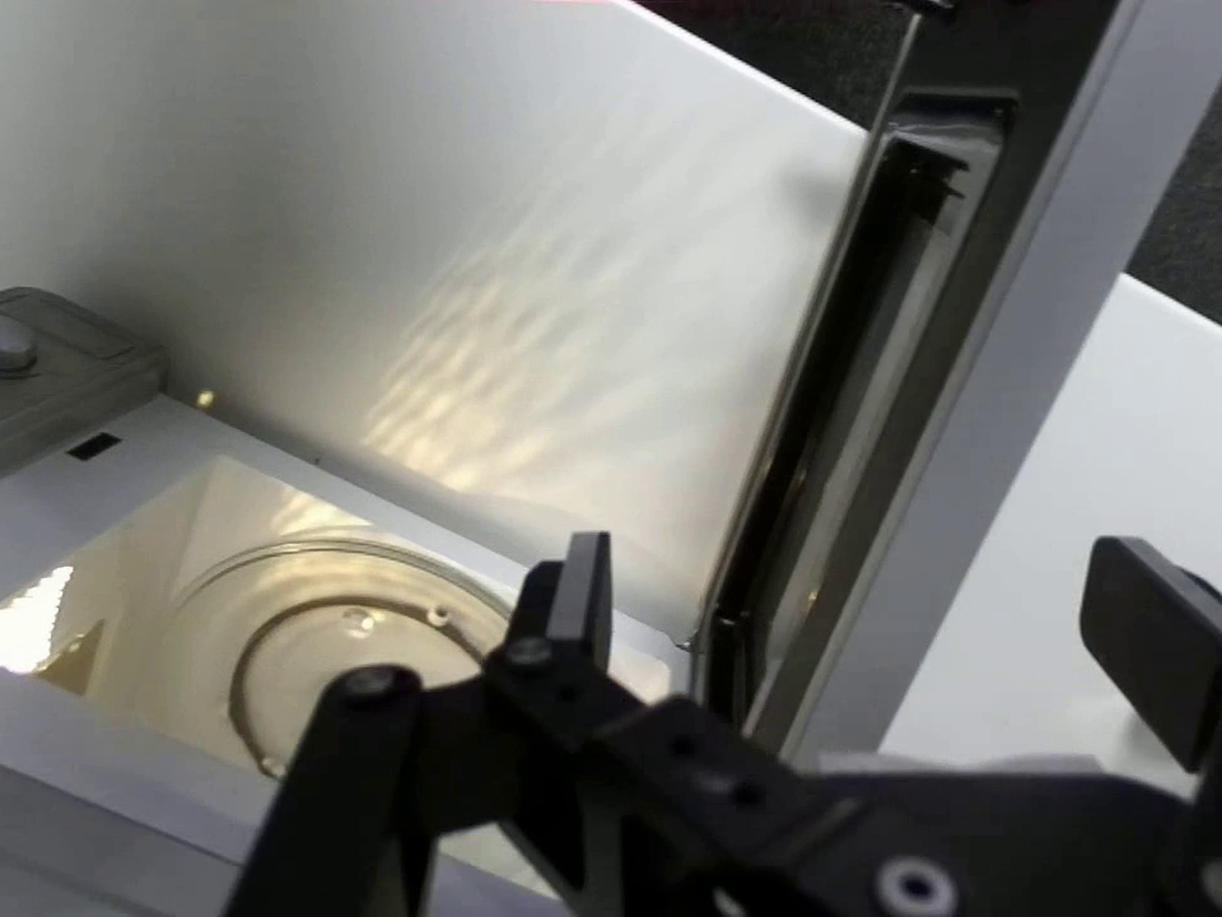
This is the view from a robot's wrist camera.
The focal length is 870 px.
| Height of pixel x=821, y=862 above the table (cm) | 40.8 |
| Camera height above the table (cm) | 46.3 |
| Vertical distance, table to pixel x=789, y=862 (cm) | 40.8 |
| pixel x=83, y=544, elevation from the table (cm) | 14.7 |
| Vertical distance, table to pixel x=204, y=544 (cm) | 5.1 |
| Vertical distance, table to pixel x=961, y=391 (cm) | 26.8 |
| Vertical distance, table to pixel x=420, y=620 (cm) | 4.4 |
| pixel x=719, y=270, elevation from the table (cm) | 0.0 |
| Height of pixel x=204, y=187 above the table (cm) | 0.0 |
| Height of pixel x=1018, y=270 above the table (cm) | 26.9 |
